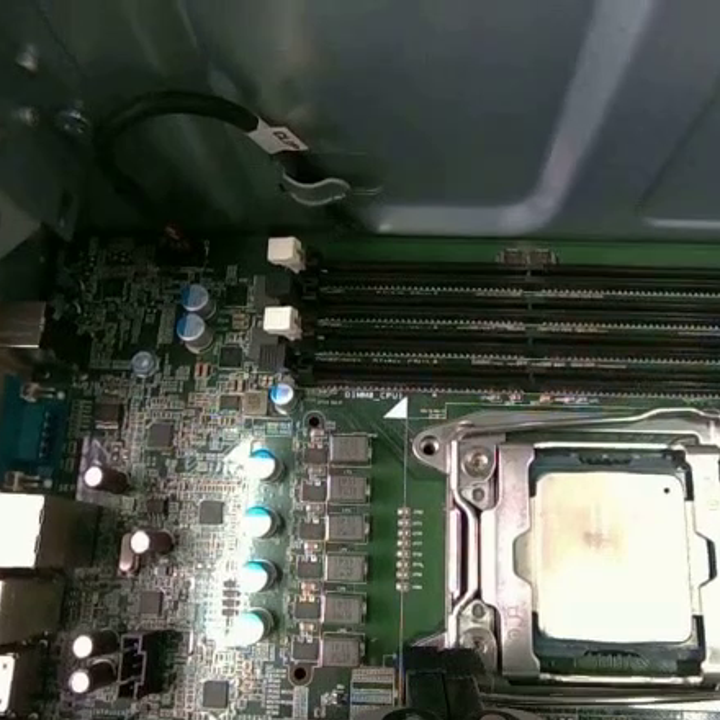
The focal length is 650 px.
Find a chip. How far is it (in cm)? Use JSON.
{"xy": [351, 449], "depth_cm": 17.3}
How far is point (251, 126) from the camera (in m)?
0.148
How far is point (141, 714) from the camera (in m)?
0.164
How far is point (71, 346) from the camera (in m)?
0.179
